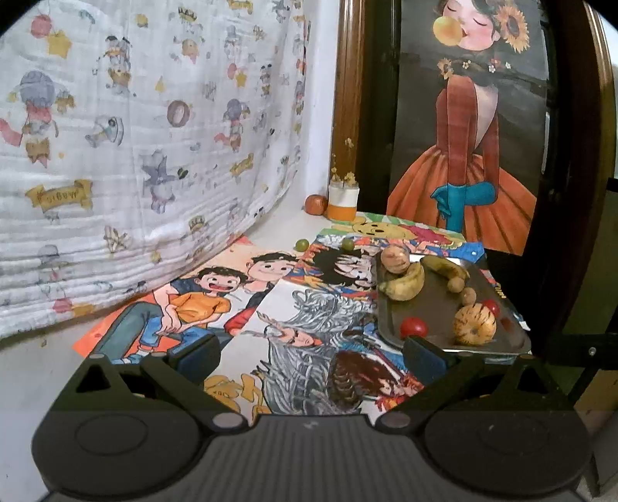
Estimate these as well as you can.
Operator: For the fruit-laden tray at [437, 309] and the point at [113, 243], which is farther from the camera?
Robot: That's the fruit-laden tray at [437, 309].
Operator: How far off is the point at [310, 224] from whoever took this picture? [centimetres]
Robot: Around 75 cm.
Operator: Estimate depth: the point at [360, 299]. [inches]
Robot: Maybe 16 in.
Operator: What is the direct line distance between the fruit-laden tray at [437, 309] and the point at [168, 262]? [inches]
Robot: approx 15 in
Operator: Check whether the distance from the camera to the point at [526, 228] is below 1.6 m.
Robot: Yep
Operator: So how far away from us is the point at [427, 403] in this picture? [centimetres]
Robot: About 6 cm.
